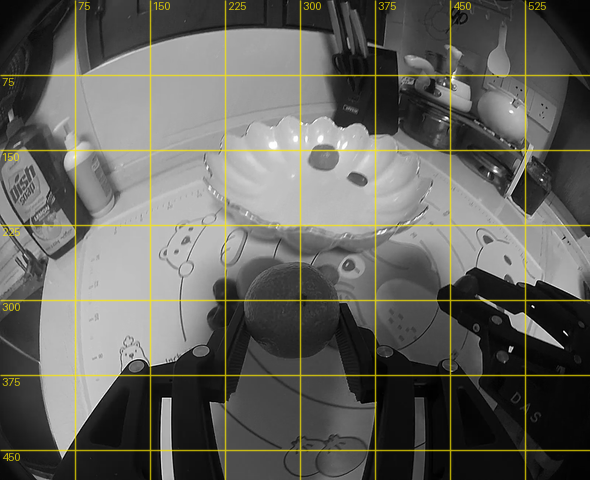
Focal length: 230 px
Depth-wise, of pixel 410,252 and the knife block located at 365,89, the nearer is pixel 410,252.
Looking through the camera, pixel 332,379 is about 16 centimeters away.
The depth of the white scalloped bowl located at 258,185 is 31 centimeters.
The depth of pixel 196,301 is 21 centimeters.
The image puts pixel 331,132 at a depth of 35 centimeters.
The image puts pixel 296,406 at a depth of 15 centimeters.
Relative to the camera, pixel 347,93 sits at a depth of 41 centimeters.
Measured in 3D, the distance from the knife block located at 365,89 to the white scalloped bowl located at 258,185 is 32 centimeters.
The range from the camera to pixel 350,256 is 25 centimeters.
